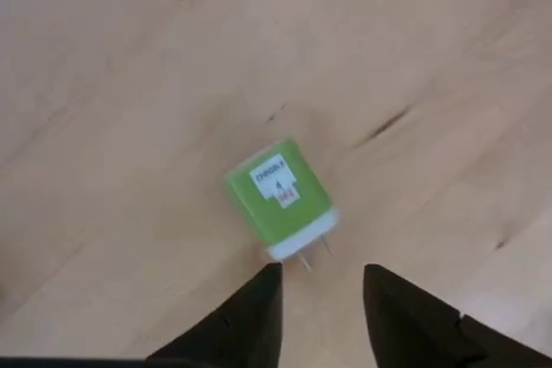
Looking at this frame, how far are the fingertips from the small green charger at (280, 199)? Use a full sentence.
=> The straight-line distance between the gripper tips and the small green charger at (280, 199) is 3.4 cm.
